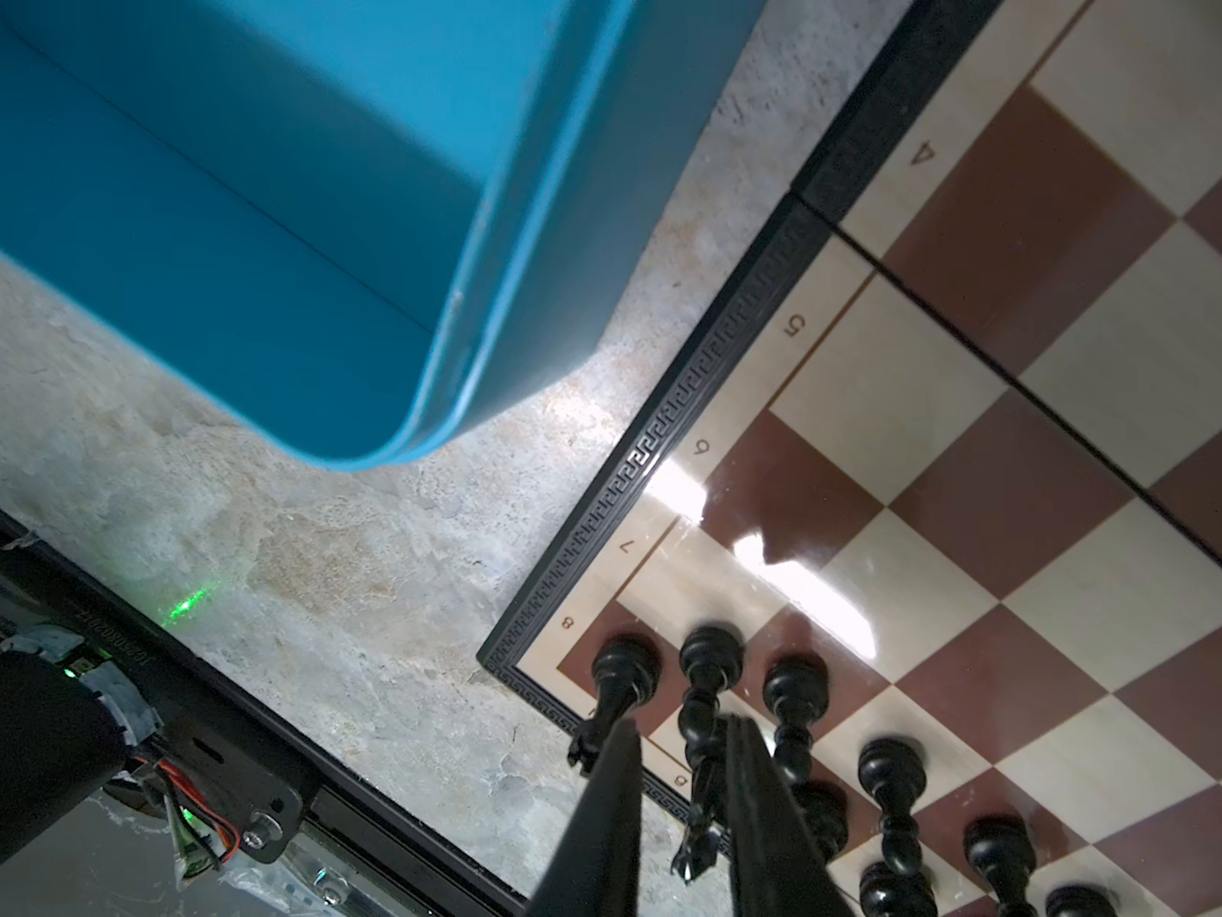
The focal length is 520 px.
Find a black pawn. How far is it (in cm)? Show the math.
Position in the image: (994, 845)
Opposite edges: (973, 866), (1035, 866)
Span in pixels = 1035 - 973 = 62 px
Physical span ≈ 1.4 cm
Distance = focal length · physical span / span in pixels = 520 · 1.4 / 62 = 11.7 cm
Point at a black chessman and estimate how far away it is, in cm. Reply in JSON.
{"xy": [709, 651], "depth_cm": 12.6}
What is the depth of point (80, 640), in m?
0.204
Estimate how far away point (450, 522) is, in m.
0.157
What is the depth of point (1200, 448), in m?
0.091
